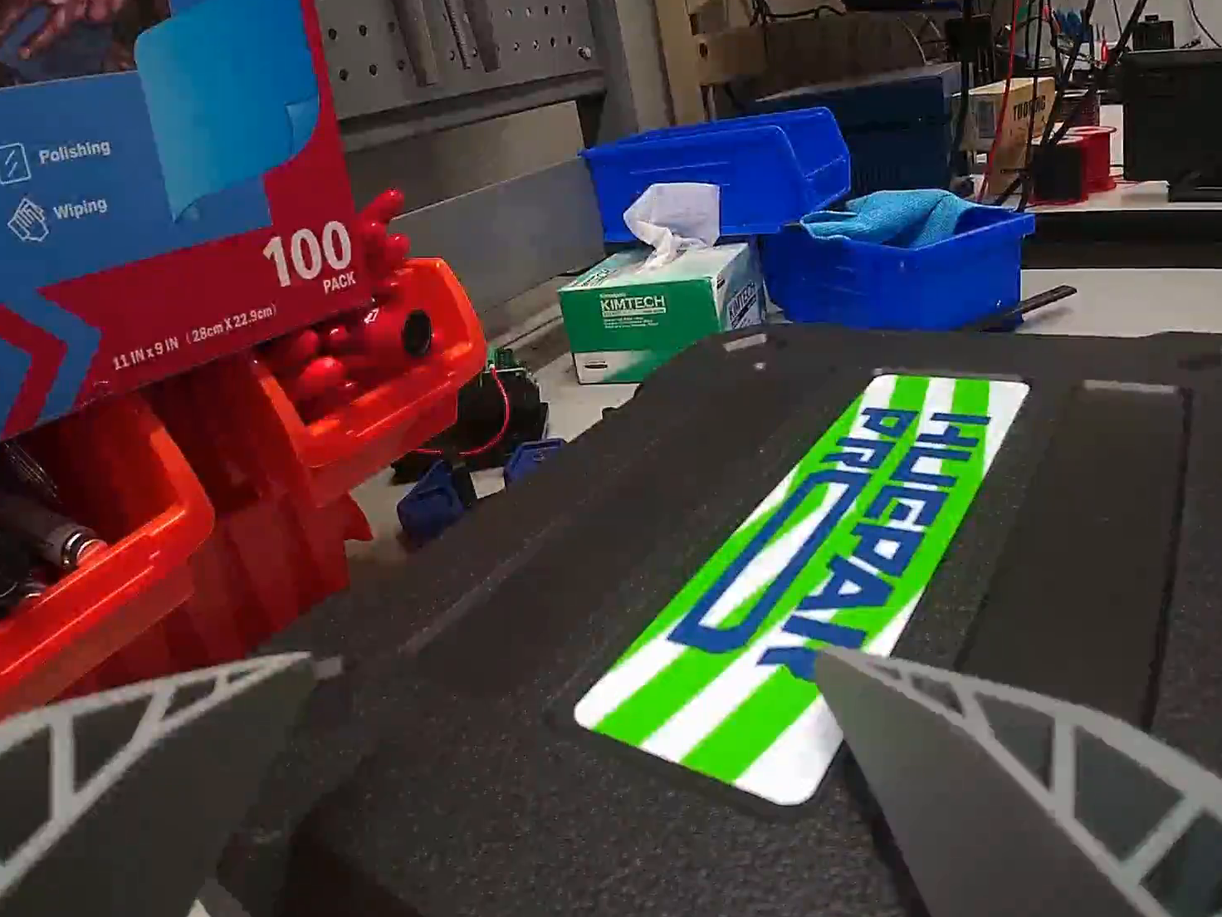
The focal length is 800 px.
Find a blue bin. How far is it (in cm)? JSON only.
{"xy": [781, 168], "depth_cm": 55.6}
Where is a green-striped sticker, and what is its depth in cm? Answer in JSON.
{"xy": [833, 563], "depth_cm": 15.4}
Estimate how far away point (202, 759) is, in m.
0.09
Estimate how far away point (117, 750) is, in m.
0.08
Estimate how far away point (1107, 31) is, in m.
1.72
